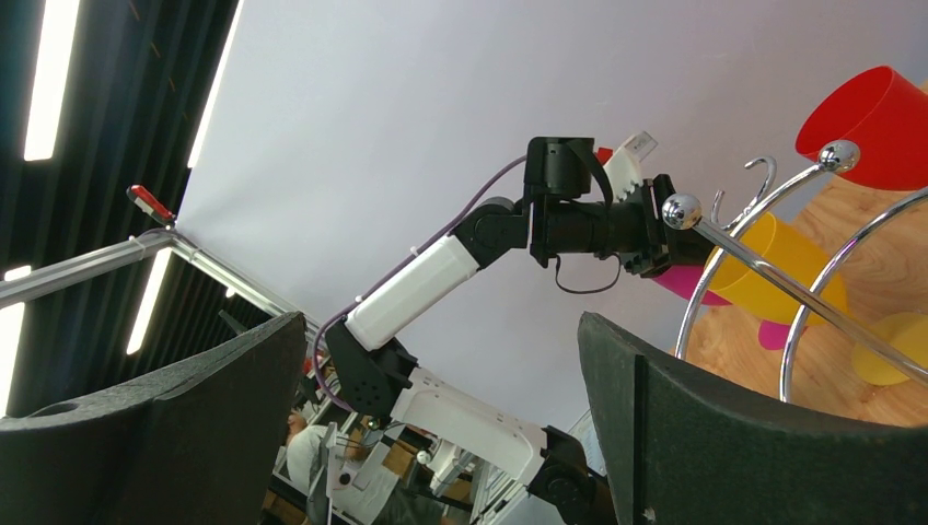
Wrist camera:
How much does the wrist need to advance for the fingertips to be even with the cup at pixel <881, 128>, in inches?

Approximately 9.0 inches.

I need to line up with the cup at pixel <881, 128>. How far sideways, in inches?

Right by 13.0 inches.

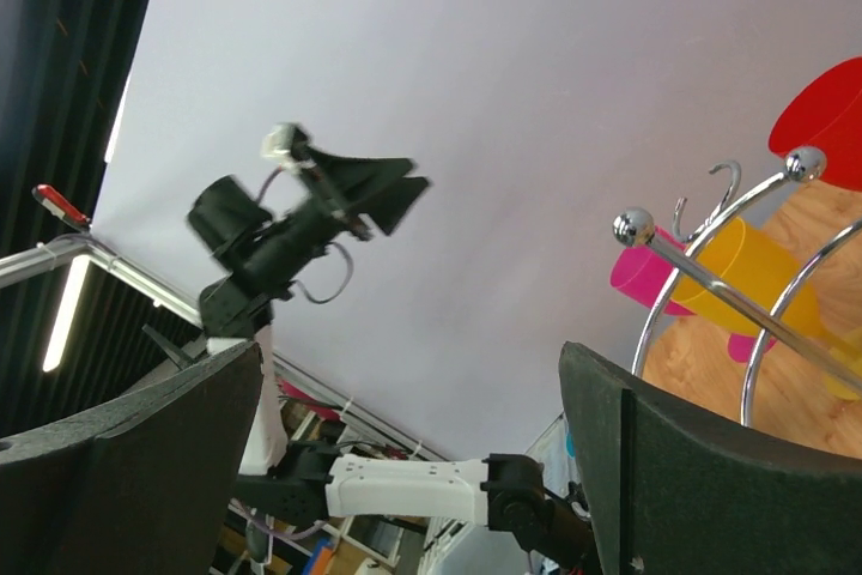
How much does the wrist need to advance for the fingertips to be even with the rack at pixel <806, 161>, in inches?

Approximately 3.2 inches.

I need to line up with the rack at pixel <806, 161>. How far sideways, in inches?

Right by 5.9 inches.

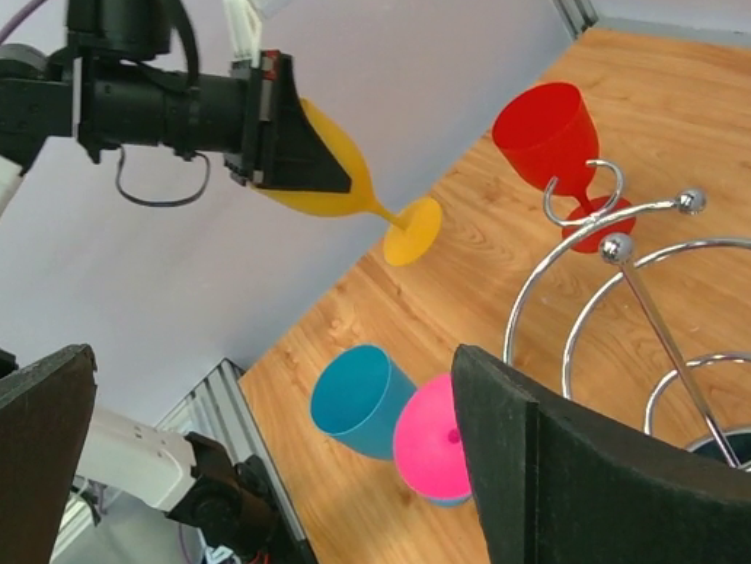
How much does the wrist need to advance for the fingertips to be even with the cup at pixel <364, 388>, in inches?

Approximately 8.0 inches.

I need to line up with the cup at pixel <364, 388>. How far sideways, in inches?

Right by 2.6 inches.

